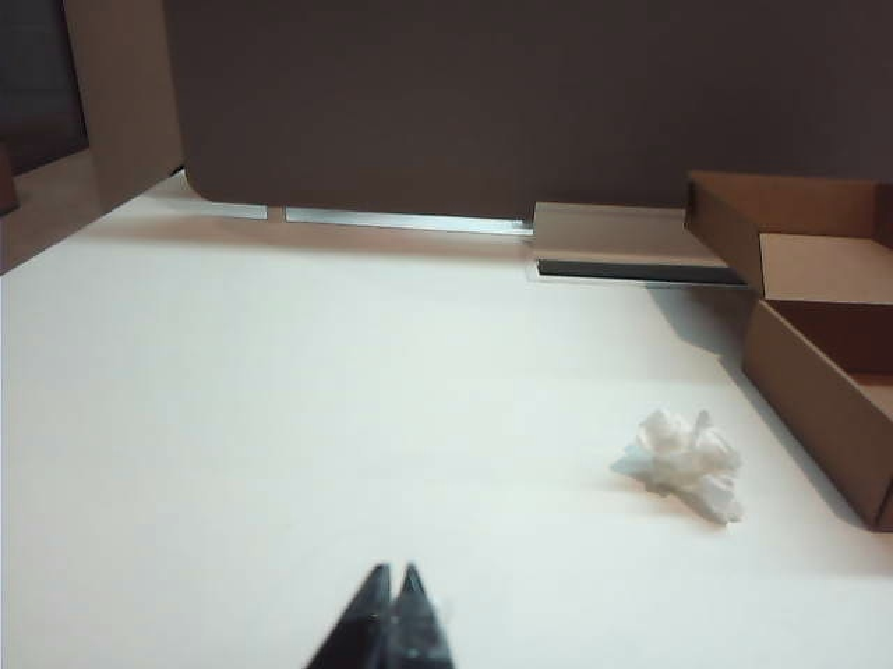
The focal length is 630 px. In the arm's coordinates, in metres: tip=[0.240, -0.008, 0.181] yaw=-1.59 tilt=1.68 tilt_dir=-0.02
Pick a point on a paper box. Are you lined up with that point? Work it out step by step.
Paper box: pixel (823, 378)
Where the gripper would land if lowered straight down: below the image
Gap right in the image ≈ 0.242 m
Gap up in the image ≈ 0.288 m
Image right, in the arm's axes = (cos(yaw), sin(yaw)) = (cos(-1.59), sin(-1.59)) = (-0.019, -1.000)
Image up, in the arm's axes = (-sin(yaw), cos(yaw)) = (1.000, -0.019)
Move = gap right * image right + gap up * image up = 0.242 * (-0.019, -1.000) + 0.288 * (1.000, -0.019) = (0.283, -0.247) m
Target = tip + move = (0.240, -0.008) + (0.283, -0.247) = (0.523, -0.255) m
Length of the move = sqrt(0.283^2 + (-0.247)^2) = 0.376 m
Lined up (within 0.02 m)? 0.376 >= 0.02, so no
